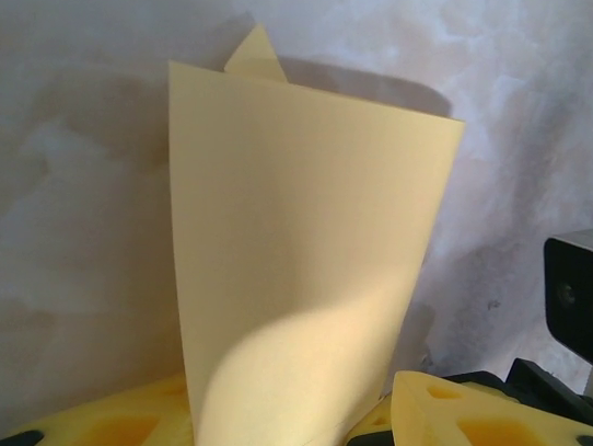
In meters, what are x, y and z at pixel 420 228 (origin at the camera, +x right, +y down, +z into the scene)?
(0.035, 0.002, 0.120)

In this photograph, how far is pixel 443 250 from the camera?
0.153 m

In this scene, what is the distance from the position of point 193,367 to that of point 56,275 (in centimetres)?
2.8

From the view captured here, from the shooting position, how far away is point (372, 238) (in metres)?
0.104

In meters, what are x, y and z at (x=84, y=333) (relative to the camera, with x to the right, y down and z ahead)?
(-0.038, 0.020, 0.078)

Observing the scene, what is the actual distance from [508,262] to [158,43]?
0.181 m

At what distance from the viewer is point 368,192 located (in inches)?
3.80

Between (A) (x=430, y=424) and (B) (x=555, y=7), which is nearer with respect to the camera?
(A) (x=430, y=424)

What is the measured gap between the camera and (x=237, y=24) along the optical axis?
0.254 ft

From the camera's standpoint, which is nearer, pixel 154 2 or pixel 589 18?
pixel 154 2

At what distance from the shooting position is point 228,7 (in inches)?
2.96

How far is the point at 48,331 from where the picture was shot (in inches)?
2.89

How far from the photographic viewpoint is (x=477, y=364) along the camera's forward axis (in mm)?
217

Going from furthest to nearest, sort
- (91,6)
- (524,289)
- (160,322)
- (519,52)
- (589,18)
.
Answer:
(524,289) > (589,18) > (519,52) > (160,322) > (91,6)

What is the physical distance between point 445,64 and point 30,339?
117mm

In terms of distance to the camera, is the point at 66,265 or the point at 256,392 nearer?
the point at 66,265

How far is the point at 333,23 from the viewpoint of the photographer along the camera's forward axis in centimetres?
9.0

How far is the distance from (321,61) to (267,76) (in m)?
0.014

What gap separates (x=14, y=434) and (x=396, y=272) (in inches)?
3.56

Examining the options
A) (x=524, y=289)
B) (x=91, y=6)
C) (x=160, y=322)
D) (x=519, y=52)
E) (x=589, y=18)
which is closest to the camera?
(x=91, y=6)

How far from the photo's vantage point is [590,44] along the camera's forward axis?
177mm

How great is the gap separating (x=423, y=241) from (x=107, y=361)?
8.8cm

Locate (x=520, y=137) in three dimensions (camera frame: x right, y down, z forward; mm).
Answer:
(86, -33, 163)
